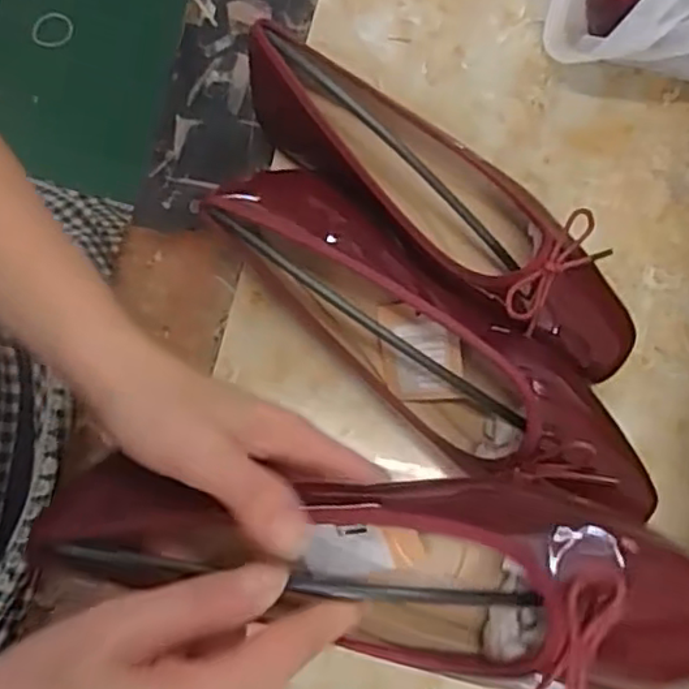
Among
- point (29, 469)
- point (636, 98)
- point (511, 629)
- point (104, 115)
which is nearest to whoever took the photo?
point (511, 629)

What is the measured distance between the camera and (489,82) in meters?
0.465

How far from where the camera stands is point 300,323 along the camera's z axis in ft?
1.423

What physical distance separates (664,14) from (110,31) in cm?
127.9

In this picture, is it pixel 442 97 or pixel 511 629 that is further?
pixel 442 97

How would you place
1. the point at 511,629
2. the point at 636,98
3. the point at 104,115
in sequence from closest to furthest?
the point at 511,629
the point at 636,98
the point at 104,115

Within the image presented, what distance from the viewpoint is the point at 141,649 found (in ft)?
0.771

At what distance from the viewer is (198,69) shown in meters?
0.479

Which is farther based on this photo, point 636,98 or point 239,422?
point 636,98

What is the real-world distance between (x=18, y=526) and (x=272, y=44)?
29.6cm

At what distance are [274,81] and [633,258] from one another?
0.756 feet

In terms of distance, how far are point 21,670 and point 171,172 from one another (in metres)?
0.313

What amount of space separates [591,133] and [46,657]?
0.397 m

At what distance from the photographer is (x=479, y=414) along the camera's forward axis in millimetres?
405

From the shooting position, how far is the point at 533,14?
0.476 metres

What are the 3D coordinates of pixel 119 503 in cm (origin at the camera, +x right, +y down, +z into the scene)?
(-8.6, 6.1, 29.2)

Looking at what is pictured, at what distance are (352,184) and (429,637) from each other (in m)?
0.226

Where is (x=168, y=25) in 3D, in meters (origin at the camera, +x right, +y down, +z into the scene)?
(-0.343, -0.623, 1.454)

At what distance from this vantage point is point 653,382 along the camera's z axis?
42.7cm

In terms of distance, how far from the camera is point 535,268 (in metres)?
0.384

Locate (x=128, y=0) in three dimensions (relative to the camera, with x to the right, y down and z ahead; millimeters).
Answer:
(-424, -674, 1456)

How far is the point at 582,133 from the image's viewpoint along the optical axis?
1.499ft

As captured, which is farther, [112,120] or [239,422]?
[112,120]
